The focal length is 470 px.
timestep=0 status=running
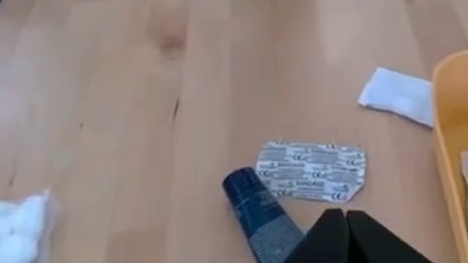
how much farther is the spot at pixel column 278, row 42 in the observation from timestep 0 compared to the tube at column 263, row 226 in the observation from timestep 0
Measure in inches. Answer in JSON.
{"answer_in": 5.7}
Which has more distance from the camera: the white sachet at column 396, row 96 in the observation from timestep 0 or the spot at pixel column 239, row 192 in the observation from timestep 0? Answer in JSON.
{"answer": "white sachet at column 396, row 96 in the observation from timestep 0"}
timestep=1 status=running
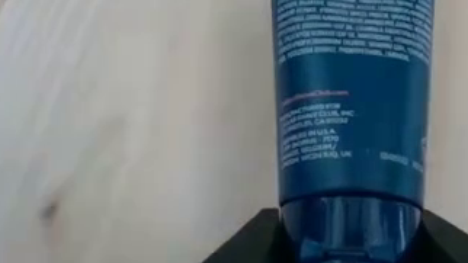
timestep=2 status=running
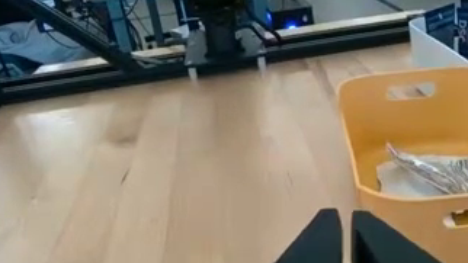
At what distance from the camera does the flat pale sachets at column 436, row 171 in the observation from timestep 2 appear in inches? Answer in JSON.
{"answer_in": 15.1}
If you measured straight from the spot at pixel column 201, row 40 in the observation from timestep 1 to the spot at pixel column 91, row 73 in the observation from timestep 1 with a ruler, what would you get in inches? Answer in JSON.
{"answer_in": 1.3}
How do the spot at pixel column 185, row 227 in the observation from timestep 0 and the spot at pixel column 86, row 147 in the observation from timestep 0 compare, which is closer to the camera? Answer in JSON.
{"answer": "spot at pixel column 185, row 227 in the observation from timestep 0"}
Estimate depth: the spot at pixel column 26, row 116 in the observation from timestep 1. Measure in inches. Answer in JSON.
{"answer_in": 5.2}
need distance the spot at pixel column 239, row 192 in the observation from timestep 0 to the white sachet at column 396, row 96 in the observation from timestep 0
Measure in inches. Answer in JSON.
{"answer_in": 6.8}
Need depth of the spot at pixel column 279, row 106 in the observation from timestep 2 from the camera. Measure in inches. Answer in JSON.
{"answer_in": 23.6}
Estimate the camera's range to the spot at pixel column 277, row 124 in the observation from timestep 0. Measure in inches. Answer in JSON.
{"answer_in": 16.7}
